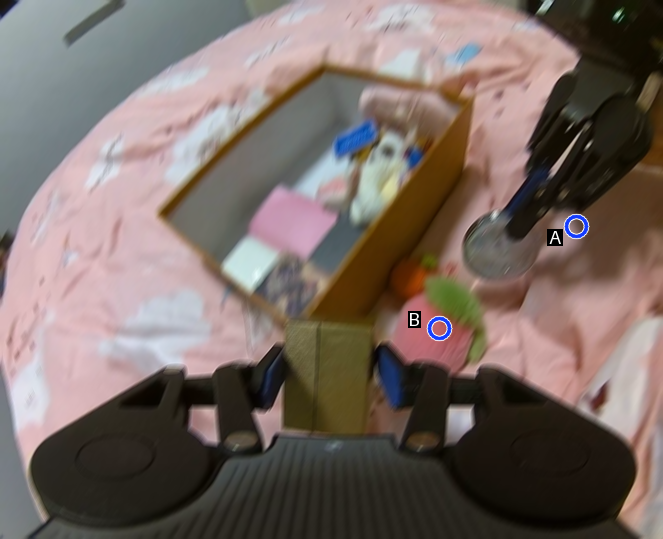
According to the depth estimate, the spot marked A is 8.8 inches from the camera.
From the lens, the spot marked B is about 9.4 inches away.
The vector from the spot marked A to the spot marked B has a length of 6.7 inches.
